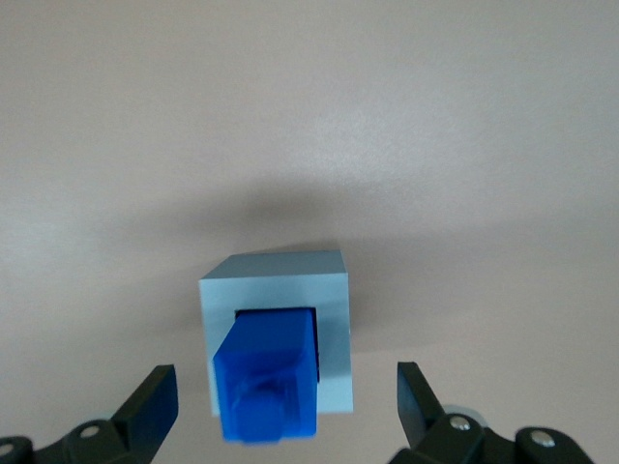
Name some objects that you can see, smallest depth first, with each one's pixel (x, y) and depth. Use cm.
1. blue block: [266, 369]; 17.2 cm
2. light blue square block: [318, 280]; 22.4 cm

